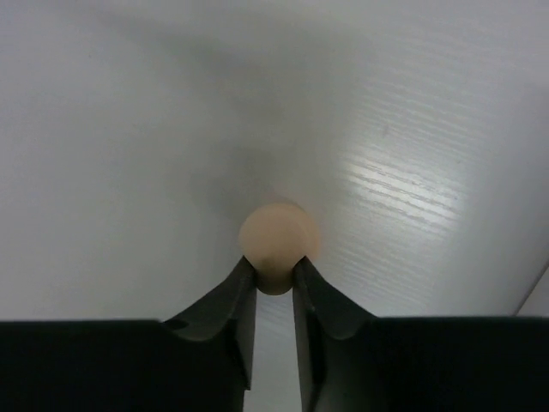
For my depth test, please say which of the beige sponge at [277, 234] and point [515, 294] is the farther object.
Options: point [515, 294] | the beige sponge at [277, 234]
point [515, 294]
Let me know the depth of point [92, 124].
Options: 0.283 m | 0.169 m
0.169 m
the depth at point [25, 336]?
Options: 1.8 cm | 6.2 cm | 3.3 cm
3.3 cm
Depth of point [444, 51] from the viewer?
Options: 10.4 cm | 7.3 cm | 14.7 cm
14.7 cm
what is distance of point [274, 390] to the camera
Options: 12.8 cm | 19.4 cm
19.4 cm
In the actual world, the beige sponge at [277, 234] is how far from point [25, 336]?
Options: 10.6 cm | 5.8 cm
10.6 cm
